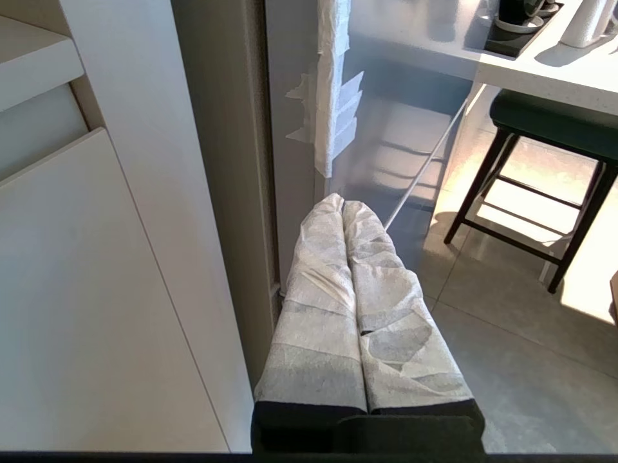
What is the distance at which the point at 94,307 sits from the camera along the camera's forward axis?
1.003 ft

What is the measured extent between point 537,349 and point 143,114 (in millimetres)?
1408

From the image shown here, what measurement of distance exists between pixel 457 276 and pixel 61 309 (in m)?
1.423

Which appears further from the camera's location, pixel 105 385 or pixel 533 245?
pixel 533 245

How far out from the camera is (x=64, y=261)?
0.269 meters

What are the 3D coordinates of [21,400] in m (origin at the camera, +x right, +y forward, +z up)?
(-0.191, 0.274, -0.112)

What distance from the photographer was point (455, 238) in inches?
64.22

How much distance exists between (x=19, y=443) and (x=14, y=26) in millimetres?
268

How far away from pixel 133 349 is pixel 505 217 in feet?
5.369

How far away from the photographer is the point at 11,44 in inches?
8.19

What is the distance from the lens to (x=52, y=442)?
1.023ft

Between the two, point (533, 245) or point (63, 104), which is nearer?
point (63, 104)

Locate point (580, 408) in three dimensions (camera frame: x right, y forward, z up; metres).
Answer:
(0.788, 1.203, -0.512)

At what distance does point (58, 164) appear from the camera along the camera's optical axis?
0.242 m

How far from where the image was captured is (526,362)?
1293mm

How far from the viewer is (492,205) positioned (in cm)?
171.1

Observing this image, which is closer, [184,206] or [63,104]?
[63,104]
